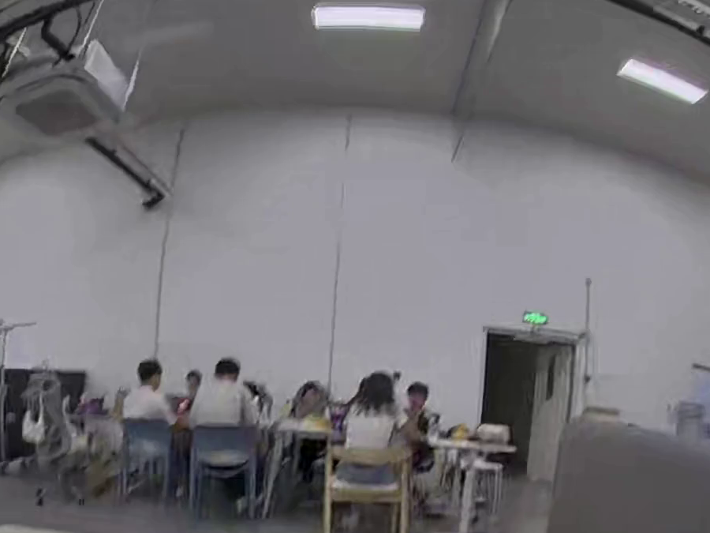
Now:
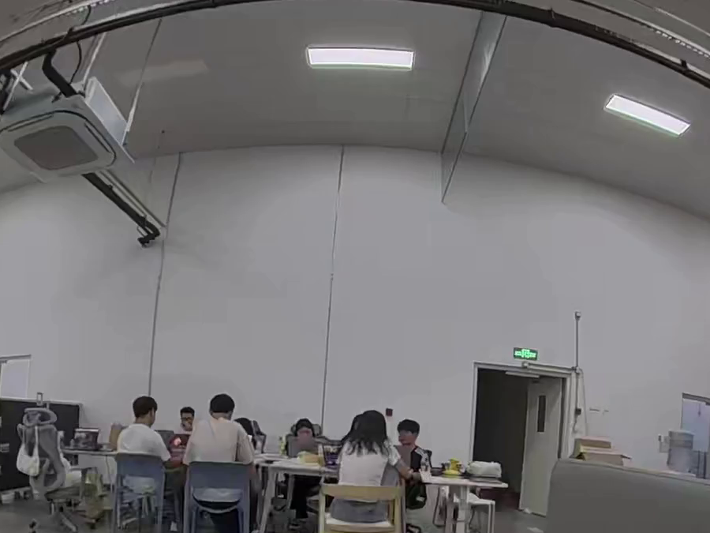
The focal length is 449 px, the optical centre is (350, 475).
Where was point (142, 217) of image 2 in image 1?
[146, 181]
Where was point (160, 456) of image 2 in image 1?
[166, 421]
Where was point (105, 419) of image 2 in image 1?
[110, 385]
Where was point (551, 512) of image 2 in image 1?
[558, 478]
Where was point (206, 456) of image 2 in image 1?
[211, 419]
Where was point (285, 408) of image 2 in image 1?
[292, 373]
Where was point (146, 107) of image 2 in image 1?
[148, 70]
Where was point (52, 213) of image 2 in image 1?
[55, 180]
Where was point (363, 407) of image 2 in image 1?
[371, 369]
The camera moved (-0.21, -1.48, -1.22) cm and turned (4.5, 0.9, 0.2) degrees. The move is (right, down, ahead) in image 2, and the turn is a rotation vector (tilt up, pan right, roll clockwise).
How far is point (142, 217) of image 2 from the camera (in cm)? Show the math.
Match in image 1: (146, 181)
Lens distortion: too large to triangulate
Depth ≈ 518.3 cm
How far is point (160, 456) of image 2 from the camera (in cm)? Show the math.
Match in image 1: (166, 421)
Lens distortion: too large to triangulate
Depth ≈ 347.6 cm
